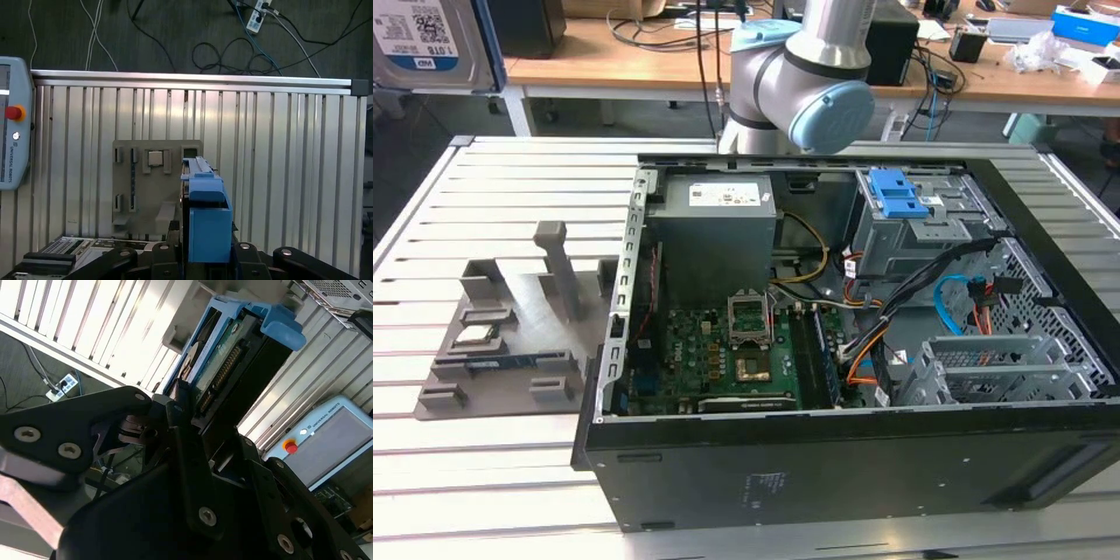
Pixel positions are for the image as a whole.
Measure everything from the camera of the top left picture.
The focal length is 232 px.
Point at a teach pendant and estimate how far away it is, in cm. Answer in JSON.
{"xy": [12, 133], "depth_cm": 50.7}
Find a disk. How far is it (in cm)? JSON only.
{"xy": [205, 216], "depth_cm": 11.4}
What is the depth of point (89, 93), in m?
0.544
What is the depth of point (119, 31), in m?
1.391
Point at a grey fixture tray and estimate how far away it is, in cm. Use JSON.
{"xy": [149, 186], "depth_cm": 53.3}
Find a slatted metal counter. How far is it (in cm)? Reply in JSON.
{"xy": [291, 175], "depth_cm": 53.4}
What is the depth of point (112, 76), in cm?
54.1
